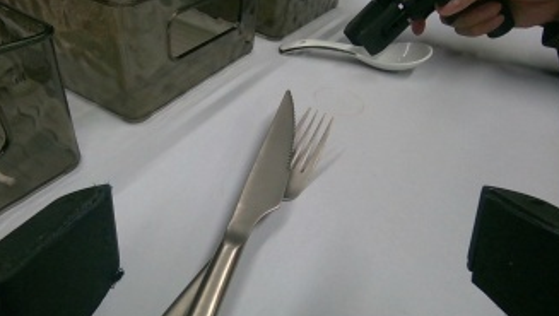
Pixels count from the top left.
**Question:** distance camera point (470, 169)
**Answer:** Approx. 0.259 meters

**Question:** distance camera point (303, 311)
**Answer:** Approx. 0.163 meters

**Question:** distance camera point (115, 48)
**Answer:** Approx. 0.206 meters

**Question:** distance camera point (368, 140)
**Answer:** Approx. 0.265 meters

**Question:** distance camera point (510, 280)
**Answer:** Approx. 0.078 meters

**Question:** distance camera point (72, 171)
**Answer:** Approx. 0.201 meters

